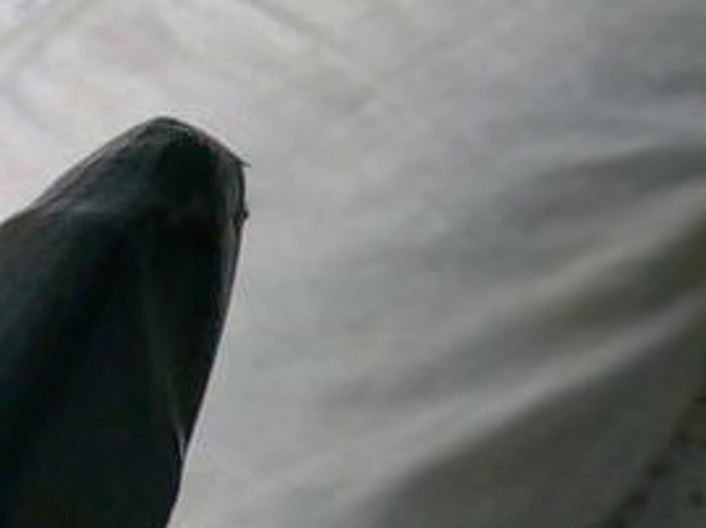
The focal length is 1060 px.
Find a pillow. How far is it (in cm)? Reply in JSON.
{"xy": [453, 150], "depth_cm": 36.4}
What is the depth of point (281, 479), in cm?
29.0
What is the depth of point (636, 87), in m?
0.404
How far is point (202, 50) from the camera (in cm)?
38.8
